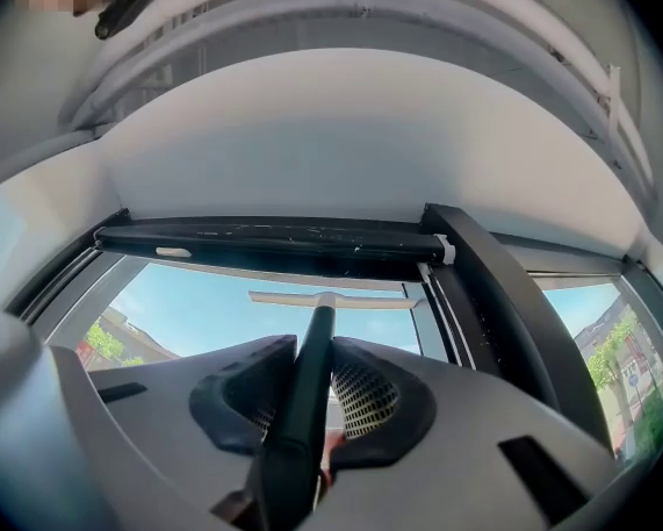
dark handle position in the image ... (305, 403)
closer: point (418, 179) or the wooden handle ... Not in frame.
